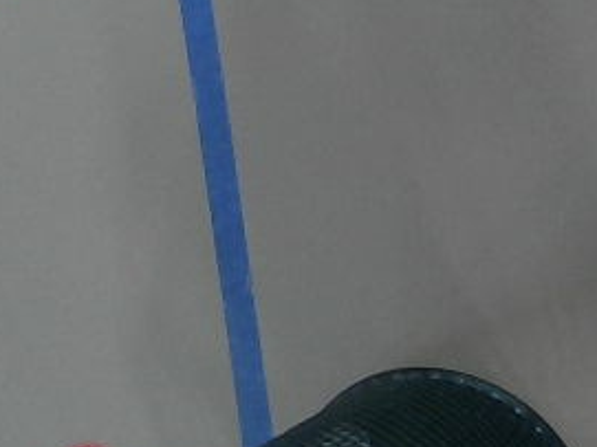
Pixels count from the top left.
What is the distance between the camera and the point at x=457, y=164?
24.9cm.
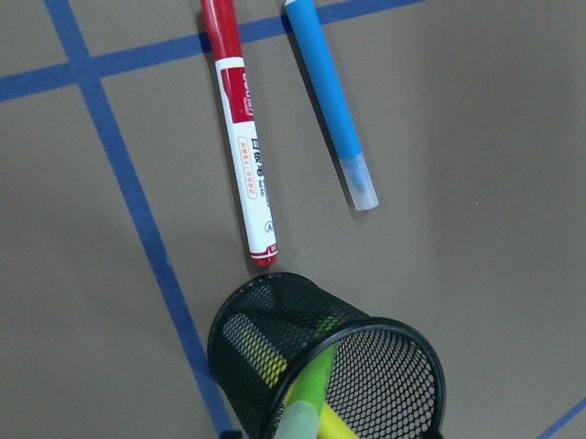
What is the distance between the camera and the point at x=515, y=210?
33.6cm.
